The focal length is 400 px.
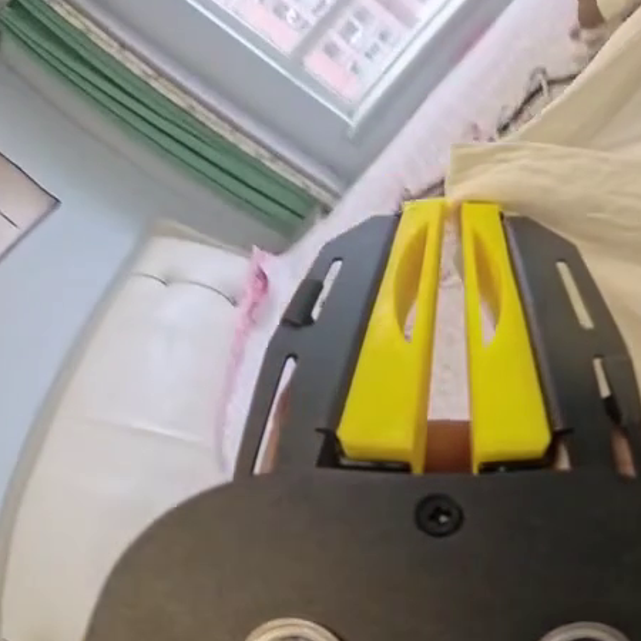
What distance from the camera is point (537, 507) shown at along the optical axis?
1.97 inches

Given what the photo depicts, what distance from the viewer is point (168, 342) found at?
4.739 ft

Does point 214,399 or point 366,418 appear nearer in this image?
point 366,418

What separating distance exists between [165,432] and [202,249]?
0.953 metres

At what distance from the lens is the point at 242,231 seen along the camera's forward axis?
2.441m

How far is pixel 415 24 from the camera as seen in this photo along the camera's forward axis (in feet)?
6.473

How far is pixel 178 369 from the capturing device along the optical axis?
1.374 meters

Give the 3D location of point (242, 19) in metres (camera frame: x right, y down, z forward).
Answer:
(-0.600, -1.709, 2.005)

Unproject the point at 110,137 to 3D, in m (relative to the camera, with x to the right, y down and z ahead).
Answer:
(-1.337, -0.964, 2.188)

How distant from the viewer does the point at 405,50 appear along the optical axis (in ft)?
6.687

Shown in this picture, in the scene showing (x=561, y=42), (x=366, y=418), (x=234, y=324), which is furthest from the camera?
(x=234, y=324)

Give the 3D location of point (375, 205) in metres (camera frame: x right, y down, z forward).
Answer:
(0.183, -0.396, 1.366)

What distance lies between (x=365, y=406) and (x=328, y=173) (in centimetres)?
245.5

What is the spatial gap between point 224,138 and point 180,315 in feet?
3.720

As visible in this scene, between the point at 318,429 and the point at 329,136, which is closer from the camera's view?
the point at 318,429

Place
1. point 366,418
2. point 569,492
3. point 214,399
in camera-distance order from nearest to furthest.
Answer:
point 569,492
point 366,418
point 214,399

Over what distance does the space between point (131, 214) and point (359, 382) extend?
2268 millimetres

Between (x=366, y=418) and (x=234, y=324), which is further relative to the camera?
(x=234, y=324)

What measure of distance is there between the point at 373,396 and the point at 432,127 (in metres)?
1.432

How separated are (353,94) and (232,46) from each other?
82.6 cm

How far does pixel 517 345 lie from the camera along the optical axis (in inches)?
2.93

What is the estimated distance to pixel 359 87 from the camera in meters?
2.273

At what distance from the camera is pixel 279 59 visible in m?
2.136
